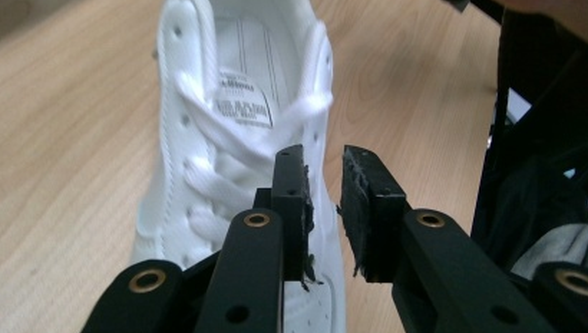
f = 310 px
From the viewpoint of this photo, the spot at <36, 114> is 0.174 meters away.
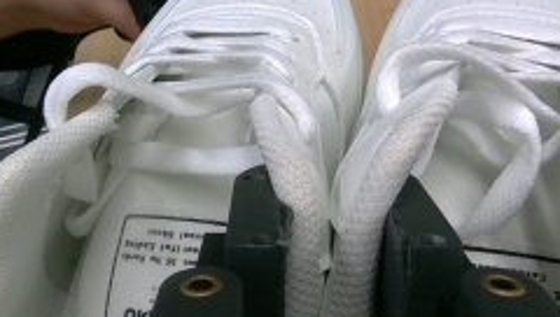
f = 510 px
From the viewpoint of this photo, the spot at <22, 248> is 0.094 meters away.
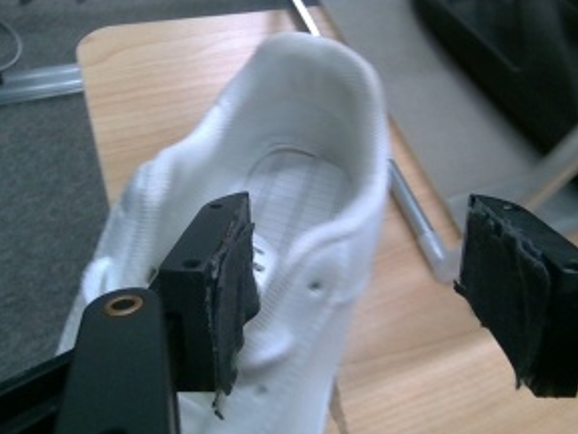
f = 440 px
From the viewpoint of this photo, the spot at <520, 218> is 0.088 meters away.
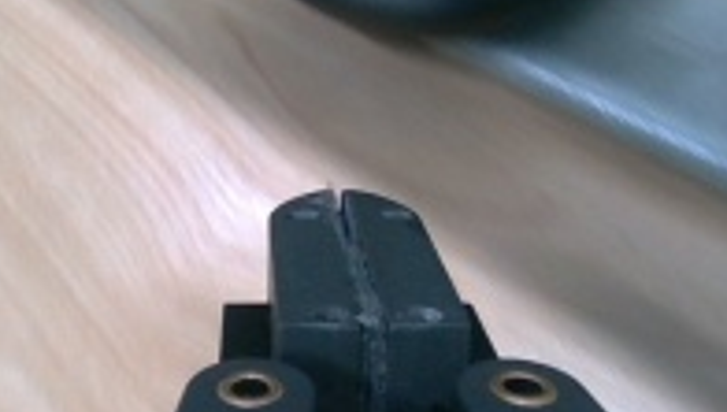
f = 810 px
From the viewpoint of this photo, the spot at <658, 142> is 0.165 meters away.
